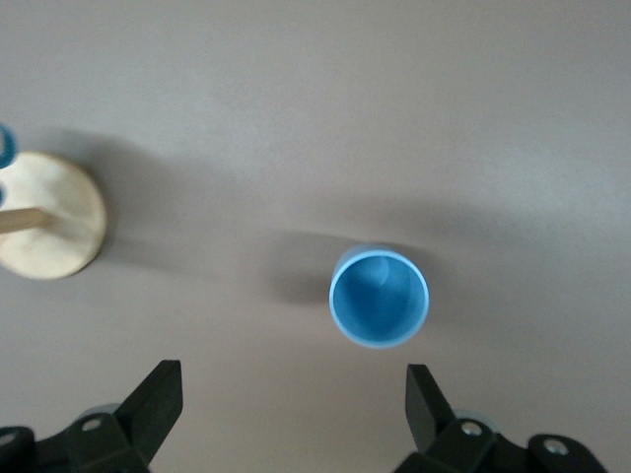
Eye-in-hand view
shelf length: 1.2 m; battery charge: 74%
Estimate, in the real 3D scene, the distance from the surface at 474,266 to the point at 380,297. 4.2in
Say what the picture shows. A robot gripper's view of a blue cup and a partly visible wooden stand on a grey surface.
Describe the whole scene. An open blue cup sits on a plain grey surface, casting soft shadows. At the left edge is a round, pale wooden base with a wooden peg and some blue parts, partly out of frame. Two black gripper fingers reach in from the bottom.
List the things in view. Blue cup, wooden stand with a peg, black gripper fingers
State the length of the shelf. 1.2 m
